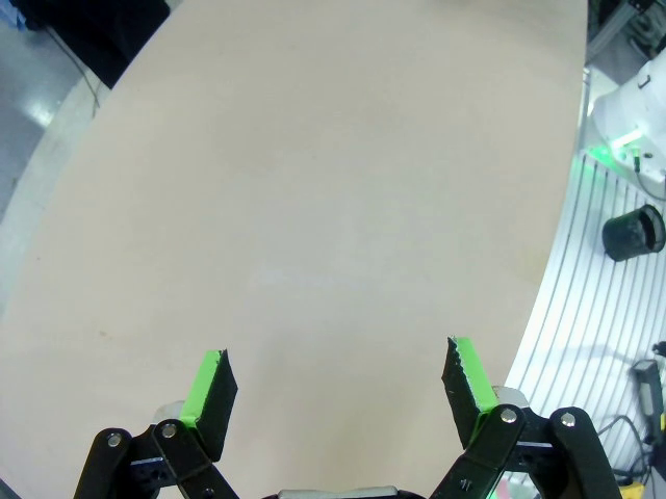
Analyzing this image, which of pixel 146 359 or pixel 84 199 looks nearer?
pixel 146 359

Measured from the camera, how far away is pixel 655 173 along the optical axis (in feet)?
1.799

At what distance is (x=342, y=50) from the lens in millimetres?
442

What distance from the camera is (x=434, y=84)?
437 mm

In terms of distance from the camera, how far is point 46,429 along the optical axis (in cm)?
34.1

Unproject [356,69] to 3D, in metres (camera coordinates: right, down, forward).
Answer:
(0.030, -0.235, 0.437)

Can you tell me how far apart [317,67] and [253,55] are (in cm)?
8.8

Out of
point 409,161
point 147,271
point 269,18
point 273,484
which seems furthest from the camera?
point 269,18

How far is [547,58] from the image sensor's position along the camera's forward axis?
0.460 meters

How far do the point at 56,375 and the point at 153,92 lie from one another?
1.251ft

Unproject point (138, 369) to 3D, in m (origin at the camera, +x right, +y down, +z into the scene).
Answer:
(-0.213, 0.126, 0.364)

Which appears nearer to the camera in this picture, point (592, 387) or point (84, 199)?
point (84, 199)

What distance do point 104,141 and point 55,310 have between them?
22.2cm

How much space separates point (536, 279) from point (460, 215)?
119 millimetres

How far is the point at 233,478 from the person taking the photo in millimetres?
346

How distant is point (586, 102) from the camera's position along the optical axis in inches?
24.11

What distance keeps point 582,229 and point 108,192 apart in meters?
0.726

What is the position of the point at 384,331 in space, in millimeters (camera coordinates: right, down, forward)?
(53, 78, 381)

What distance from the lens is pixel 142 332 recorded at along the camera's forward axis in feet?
1.219

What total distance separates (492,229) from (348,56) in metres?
0.281

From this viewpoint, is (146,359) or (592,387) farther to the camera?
(592,387)

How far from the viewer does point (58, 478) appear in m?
0.329

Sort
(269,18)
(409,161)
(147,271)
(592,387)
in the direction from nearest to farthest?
(147,271)
(409,161)
(269,18)
(592,387)
